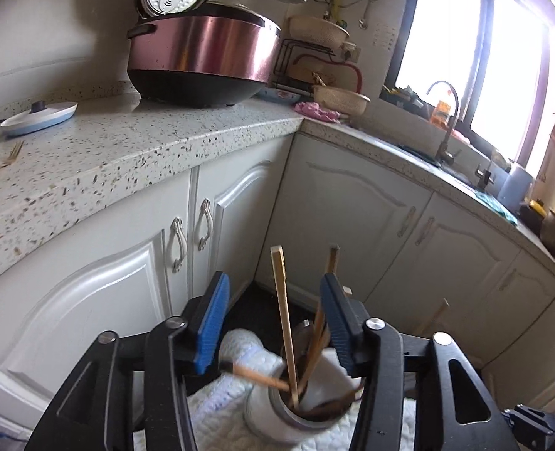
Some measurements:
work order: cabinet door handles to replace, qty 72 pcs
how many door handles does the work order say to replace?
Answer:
it says to replace 72 pcs.
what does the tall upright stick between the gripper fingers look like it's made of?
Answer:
wood, by the look of it
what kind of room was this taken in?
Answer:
a kitchen
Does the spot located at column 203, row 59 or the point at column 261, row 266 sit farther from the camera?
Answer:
the point at column 261, row 266
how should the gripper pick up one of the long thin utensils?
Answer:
pinch it gently near the top and lift straight up
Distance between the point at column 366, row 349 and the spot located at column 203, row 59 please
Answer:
18.0 inches
